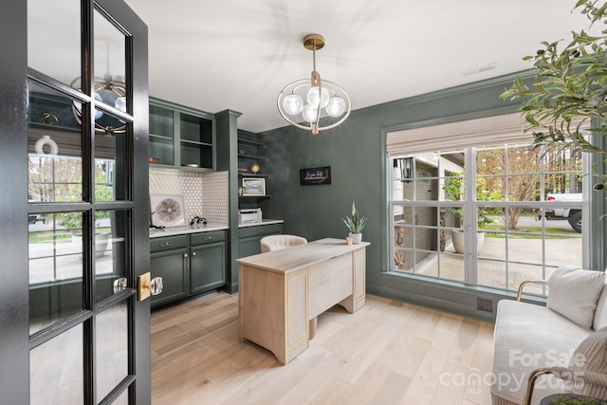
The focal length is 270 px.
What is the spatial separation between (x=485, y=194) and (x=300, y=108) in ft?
7.47

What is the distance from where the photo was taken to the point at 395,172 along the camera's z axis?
3502 millimetres

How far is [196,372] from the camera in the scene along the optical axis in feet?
6.67

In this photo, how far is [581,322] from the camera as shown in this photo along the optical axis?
1.82 metres

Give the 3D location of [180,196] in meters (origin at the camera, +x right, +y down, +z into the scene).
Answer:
(-1.71, -0.08, 3.77)

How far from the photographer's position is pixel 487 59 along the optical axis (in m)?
2.33

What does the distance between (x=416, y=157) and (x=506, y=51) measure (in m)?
1.37

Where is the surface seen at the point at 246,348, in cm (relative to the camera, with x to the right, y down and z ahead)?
(-50, 126, 234)

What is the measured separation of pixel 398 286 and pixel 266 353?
1825mm

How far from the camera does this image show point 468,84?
2.81m

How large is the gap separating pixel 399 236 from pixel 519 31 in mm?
2322

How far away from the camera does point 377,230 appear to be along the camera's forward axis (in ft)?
11.5

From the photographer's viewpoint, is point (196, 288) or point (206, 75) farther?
point (196, 288)

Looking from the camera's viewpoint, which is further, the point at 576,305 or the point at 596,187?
the point at 576,305

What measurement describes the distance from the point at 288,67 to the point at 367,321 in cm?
262

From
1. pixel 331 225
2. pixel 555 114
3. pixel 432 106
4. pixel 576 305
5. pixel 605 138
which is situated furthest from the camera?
pixel 331 225

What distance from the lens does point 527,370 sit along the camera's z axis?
4.58ft

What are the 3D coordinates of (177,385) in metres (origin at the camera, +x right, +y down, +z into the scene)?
(-0.88, 1.28, 1.89)

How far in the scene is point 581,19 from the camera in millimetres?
1805

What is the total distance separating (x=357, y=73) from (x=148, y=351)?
2648 millimetres

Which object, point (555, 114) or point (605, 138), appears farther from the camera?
point (605, 138)

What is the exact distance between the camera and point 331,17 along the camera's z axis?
180 centimetres

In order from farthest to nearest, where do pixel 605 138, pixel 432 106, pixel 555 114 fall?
pixel 432 106 > pixel 605 138 > pixel 555 114
